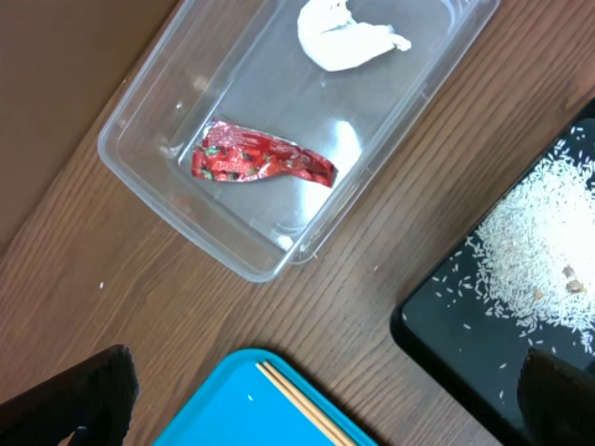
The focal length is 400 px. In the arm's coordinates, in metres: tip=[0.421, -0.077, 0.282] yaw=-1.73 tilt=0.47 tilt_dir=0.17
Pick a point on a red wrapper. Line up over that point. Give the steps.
Red wrapper: pixel (242, 155)
Going straight down, the gripper lands at: (375, 263)
Offset right in the image: about -0.124 m
Offset up in the image: about 0.101 m
Image right, in the arm's axes = (cos(yaw), sin(yaw)) = (cos(-1.73), sin(-1.73)) = (-0.159, -0.987)
Image up, in the arm's axes = (-sin(yaw), cos(yaw)) = (0.987, -0.159)
Move = offset right * image right + offset up * image up = -0.124 * (-0.159, -0.987) + 0.101 * (0.987, -0.159) = (0.119, 0.106) m
Target = tip + move = (0.421, -0.077) + (0.119, 0.106) = (0.540, 0.029) m
Length of the move = sqrt(0.119^2 + 0.106^2) = 0.159 m
Lined up to begin with (within 0.02 m)? 0.159 >= 0.02, so no
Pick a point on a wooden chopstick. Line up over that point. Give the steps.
Wooden chopstick: pixel (288, 390)
Going straight down, the gripper lands at: (375, 263)
Offset right in the image: about -0.082 m
Offset up in the image: about -0.124 m
Image right, in the arm's axes = (cos(yaw), sin(yaw)) = (cos(-1.73), sin(-1.73)) = (-0.159, -0.987)
Image up, in the arm's axes = (-sin(yaw), cos(yaw)) = (0.987, -0.159)
Move = offset right * image right + offset up * image up = -0.082 * (-0.159, -0.987) + (-0.124) * (0.987, -0.159) = (-0.109, 0.101) m
Target = tip + move = (0.421, -0.077) + (-0.109, 0.101) = (0.312, 0.024) m
Length of the move = sqrt((-0.109)^2 + 0.101^2) = 0.149 m
Lined up to begin with (within 0.02 m)? 0.149 >= 0.02, so no
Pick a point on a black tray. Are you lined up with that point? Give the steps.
Black tray: pixel (429, 335)
Going straight down, the gripper lands at: (375, 263)
Offset right in the image: about 0.050 m
Offset up in the image: about -0.064 m
Image right, in the arm's axes = (cos(yaw), sin(yaw)) = (cos(-1.73), sin(-1.73)) = (-0.159, -0.987)
Image up, in the arm's axes = (-sin(yaw), cos(yaw)) = (0.987, -0.159)
Move = offset right * image right + offset up * image up = 0.050 * (-0.159, -0.987) + (-0.064) * (0.987, -0.159) = (-0.071, -0.039) m
Target = tip + move = (0.421, -0.077) + (-0.071, -0.039) = (0.350, -0.116) m
Length of the move = sqrt((-0.071)^2 + (-0.039)^2) = 0.081 m
Lined up (within 0.02 m)? 0.081 >= 0.02, so no
